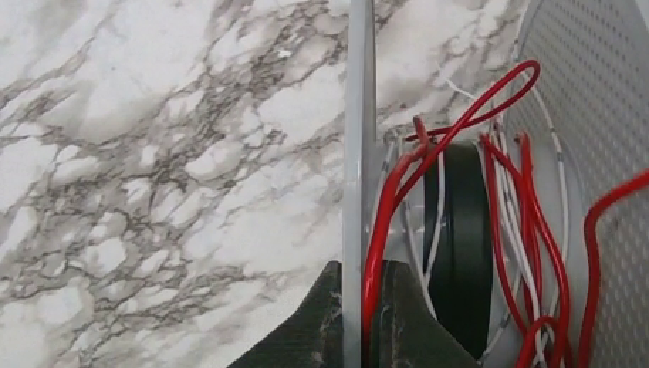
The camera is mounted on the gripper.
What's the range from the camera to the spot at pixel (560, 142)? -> about 0.183 meters
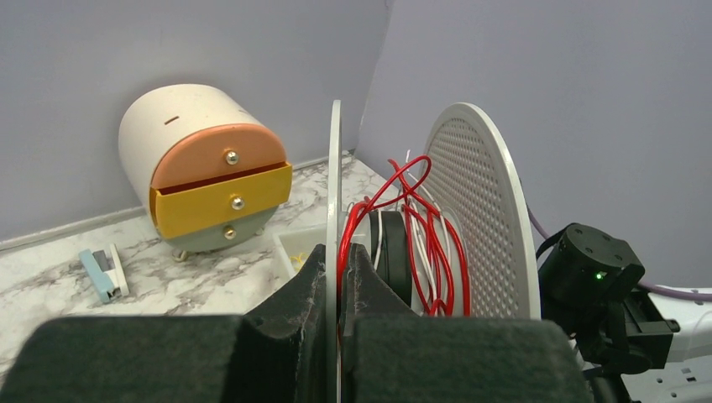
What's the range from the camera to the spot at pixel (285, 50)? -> about 0.738 meters
